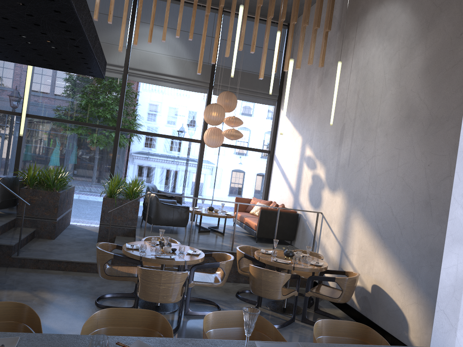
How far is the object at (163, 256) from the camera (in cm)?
498.0
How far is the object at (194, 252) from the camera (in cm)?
542.4
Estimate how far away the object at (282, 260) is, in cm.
564.0
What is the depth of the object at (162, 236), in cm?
561.5
